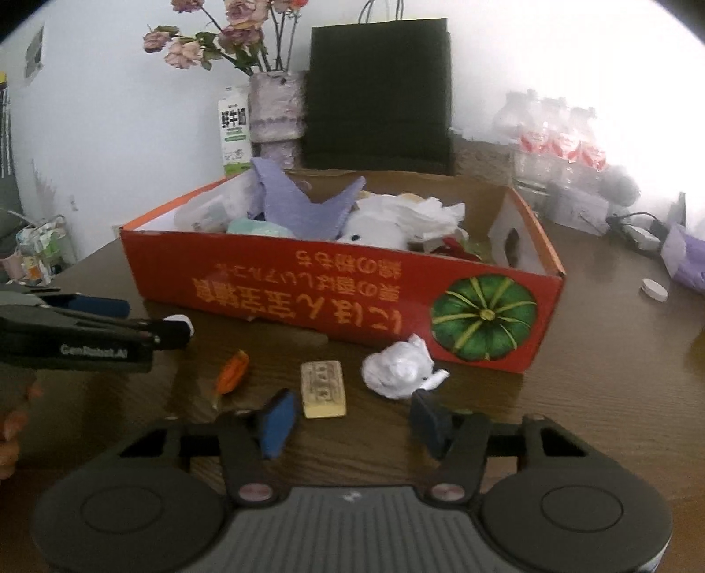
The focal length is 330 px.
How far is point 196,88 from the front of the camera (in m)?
0.642

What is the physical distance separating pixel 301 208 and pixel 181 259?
153 millimetres

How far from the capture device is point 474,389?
0.595 ft

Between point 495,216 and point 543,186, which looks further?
point 543,186

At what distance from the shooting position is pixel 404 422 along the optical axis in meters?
0.165

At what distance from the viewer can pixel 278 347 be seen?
21.4 cm

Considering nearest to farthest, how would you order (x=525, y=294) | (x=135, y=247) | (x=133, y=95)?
(x=525, y=294)
(x=135, y=247)
(x=133, y=95)

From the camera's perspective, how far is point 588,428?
0.150 metres

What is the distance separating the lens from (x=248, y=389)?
0.183 meters

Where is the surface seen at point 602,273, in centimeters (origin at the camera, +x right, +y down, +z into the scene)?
(30.2, -5.4, 31.2)

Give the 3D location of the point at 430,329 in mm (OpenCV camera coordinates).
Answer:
(44, 7, 185)

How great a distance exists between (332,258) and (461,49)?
0.589 meters

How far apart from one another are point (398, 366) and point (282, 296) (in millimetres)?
86

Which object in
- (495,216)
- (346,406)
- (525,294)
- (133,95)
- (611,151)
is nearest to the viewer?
(525,294)

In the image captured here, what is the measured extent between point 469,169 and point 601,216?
0.805 ft

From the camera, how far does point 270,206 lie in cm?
27.7

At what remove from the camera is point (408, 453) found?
0.492 ft

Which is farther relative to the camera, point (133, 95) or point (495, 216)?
point (133, 95)

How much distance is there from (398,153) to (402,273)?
42.7 centimetres

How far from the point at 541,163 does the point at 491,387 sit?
485 mm

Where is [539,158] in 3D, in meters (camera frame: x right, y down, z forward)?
(0.326, -0.279, 0.458)

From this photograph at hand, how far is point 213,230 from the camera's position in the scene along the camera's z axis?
0.272 metres

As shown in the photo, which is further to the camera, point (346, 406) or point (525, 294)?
point (346, 406)
